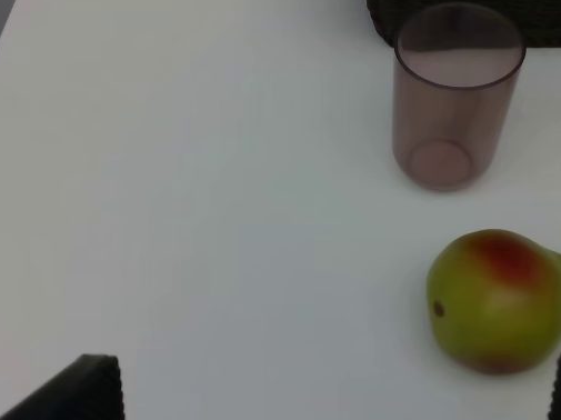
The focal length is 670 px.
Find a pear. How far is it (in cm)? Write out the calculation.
Pixel: (503, 300)
Endpoints: (479, 370), (533, 242)
Span in the image = sqrt((533 - 479)^2 + (370 - 242)^2) = 139 px
Actual span ≈ 6.9 cm
Distance = focal length * actual span / span in the image = 670 * 6.9 / 139 = 33.3 cm
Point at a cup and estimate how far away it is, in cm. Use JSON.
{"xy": [456, 93], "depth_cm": 34.9}
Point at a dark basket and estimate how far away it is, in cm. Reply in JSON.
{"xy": [537, 1], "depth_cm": 45.8}
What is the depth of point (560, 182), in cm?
43.6
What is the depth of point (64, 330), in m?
0.38
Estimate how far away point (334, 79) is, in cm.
48.8
